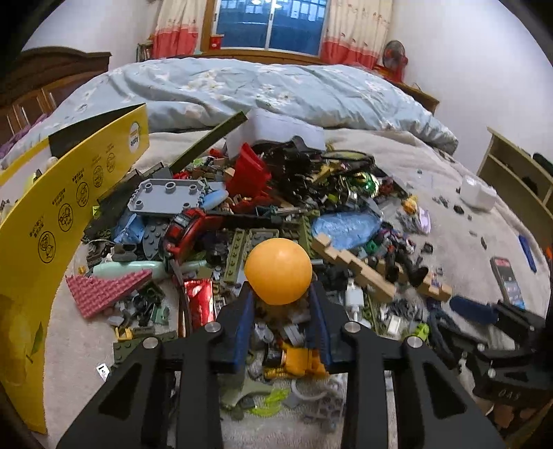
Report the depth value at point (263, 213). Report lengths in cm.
About 18.2 cm
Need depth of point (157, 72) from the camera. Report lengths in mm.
About 475 mm
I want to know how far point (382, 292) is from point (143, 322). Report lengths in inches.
About 6.6 in
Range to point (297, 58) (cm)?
About 169.3 cm
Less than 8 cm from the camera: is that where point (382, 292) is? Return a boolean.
False
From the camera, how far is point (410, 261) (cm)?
About 15.5 cm
